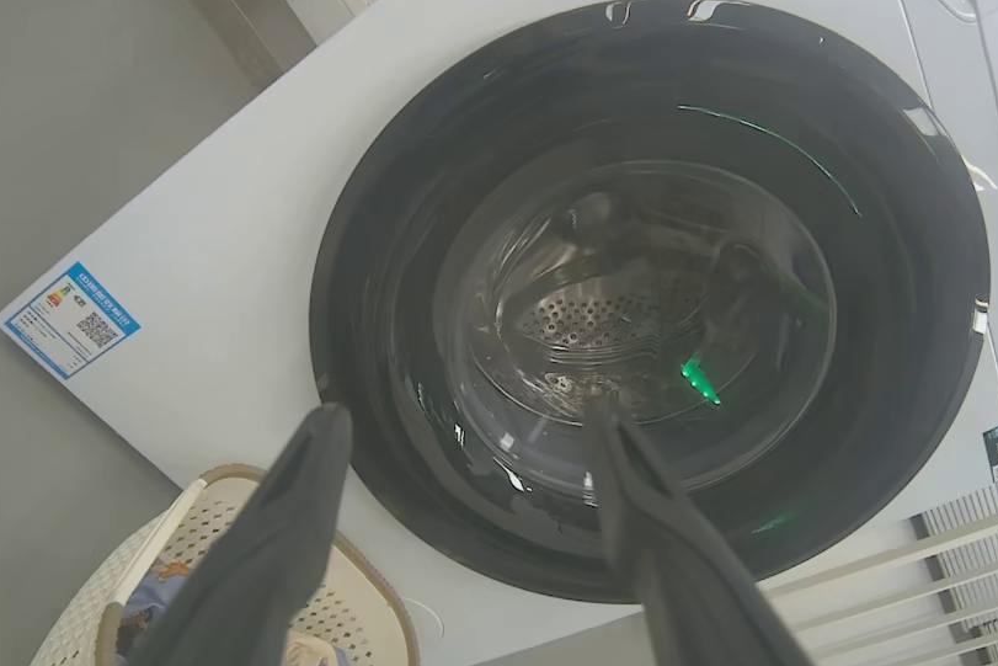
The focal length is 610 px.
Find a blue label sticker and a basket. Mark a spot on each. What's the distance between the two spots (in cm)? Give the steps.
Blue label sticker: at (70, 324), depth ~ 50.1 cm
Basket: at (355, 616), depth ~ 61.2 cm
Difference in the image plane ~ 36.3 cm
Depth difference = 61.2 - 50.1 = 11.1 cm
Distance = sqrt(difference in the image plane**2 + depth difference**2) = sqrt(36.3**2 + 11.1**2) = 38.0 cm
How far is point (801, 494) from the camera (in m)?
0.500
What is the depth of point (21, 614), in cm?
44.6
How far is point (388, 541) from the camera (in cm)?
60.8
